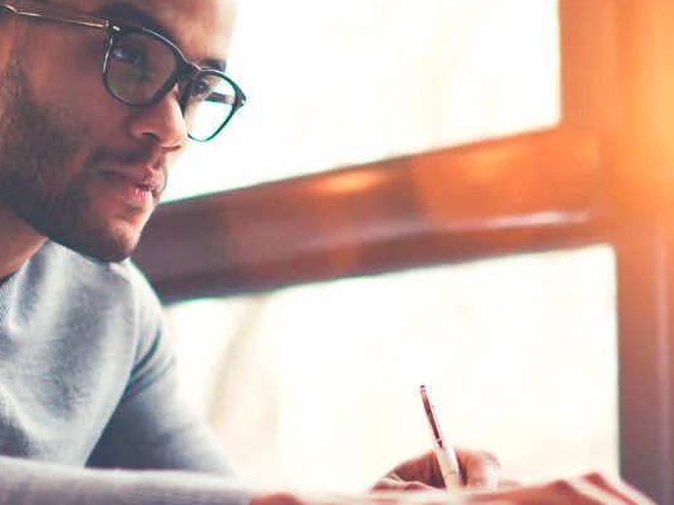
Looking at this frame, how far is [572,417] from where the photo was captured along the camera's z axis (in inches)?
66.9

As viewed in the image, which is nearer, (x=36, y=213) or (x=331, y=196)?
(x=36, y=213)

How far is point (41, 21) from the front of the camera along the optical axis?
1409mm

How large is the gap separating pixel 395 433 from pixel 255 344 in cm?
23

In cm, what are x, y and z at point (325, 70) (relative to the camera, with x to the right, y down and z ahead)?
(-2, -24, 193)

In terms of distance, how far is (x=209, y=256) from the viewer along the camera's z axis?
1.95 metres

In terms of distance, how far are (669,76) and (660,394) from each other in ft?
1.15

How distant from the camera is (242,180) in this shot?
1.97 metres

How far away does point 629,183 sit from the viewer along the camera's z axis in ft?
5.35

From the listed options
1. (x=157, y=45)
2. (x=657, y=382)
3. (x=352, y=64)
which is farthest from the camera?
(x=352, y=64)

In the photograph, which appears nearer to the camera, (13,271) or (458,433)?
(13,271)

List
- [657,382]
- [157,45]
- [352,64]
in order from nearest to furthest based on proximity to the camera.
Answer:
[157,45] → [657,382] → [352,64]

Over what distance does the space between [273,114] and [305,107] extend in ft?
0.16

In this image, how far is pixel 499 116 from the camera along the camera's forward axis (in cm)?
176

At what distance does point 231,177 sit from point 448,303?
376mm

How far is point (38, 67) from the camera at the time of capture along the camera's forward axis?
1.43 metres

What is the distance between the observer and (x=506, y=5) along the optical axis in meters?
1.78

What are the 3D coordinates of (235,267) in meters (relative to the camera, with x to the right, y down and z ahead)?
(-0.13, 0.02, 1.92)

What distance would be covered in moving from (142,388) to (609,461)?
531mm

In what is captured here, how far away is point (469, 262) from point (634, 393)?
26 cm

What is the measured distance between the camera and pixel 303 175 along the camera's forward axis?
6.15 ft

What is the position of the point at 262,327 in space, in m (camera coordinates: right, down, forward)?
(-0.10, 0.10, 1.94)

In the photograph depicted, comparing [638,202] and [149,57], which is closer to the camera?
[149,57]
